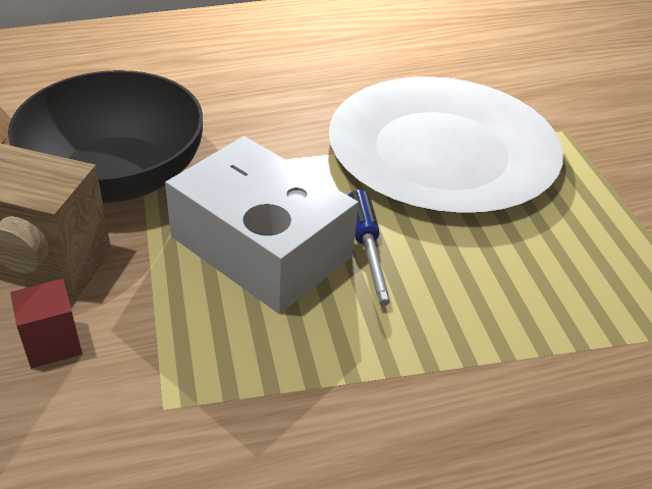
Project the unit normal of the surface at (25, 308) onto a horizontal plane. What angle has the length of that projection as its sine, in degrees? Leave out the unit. 0
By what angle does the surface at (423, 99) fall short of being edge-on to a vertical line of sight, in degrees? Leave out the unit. 73
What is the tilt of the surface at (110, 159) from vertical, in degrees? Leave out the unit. 90
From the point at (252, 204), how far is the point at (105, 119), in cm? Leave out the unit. 26.1
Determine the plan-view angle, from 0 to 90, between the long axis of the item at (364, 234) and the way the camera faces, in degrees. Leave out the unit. 11
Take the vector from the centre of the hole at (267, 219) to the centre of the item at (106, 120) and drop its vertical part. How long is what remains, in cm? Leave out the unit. 21.8
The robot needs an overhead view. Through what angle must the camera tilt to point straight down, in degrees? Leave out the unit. 47
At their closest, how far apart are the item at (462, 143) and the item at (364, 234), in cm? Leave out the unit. 0.8
